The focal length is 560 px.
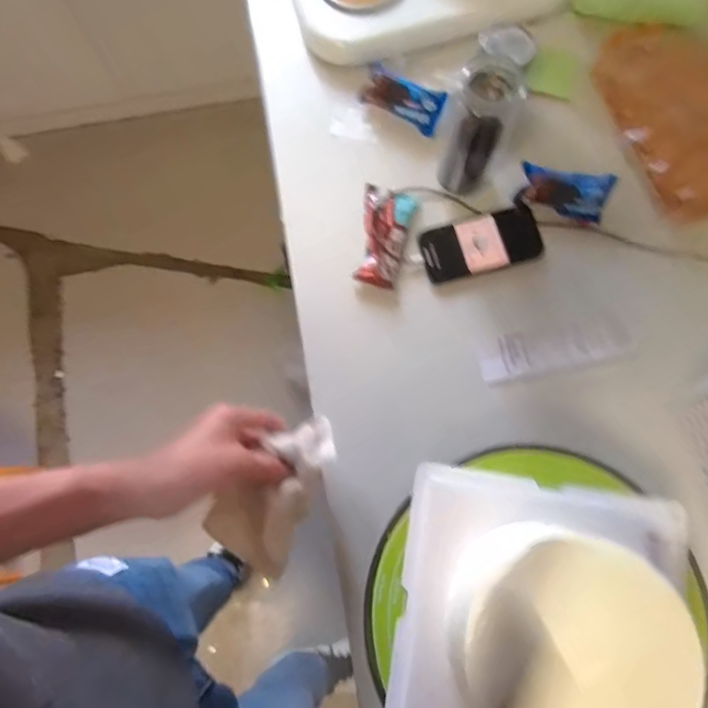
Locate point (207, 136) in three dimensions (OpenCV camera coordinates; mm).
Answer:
(-392, -582, 1473)

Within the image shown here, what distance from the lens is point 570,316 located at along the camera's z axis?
0.682m

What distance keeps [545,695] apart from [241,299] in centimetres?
133.0

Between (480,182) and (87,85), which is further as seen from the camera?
(87,85)

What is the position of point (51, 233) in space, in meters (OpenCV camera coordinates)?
(-0.853, -0.341, 1.556)

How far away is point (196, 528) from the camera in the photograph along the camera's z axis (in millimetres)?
1276

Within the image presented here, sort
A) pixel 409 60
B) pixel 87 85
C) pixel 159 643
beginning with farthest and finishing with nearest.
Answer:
1. pixel 87 85
2. pixel 409 60
3. pixel 159 643

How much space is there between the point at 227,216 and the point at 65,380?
0.652 metres

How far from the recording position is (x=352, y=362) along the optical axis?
70.6 cm

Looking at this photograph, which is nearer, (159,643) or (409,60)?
(159,643)

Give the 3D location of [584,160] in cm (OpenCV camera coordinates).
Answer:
(29.1, -24.5, 70.0)

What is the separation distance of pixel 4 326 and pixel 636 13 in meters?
1.774

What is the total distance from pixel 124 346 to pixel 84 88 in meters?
0.687

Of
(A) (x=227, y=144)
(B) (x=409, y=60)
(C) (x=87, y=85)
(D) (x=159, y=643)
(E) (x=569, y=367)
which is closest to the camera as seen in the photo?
(D) (x=159, y=643)

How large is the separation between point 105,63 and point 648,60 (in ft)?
3.576

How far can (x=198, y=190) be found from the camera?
153.7cm

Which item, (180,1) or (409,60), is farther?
(180,1)

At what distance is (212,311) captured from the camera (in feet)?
5.201

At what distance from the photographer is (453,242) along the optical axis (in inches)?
27.29

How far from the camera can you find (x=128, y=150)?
1.471 metres

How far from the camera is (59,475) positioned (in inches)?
16.22

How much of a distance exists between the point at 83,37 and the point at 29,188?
1.697 feet

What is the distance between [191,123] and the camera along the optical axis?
1.455 m
